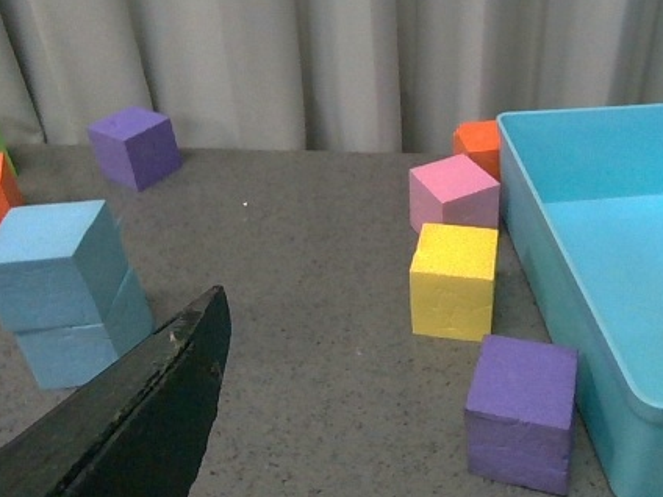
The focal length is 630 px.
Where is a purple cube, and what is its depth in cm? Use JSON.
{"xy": [521, 411], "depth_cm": 33.9}
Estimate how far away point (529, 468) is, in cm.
35.1
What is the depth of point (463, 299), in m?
0.439
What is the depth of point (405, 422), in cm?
40.3
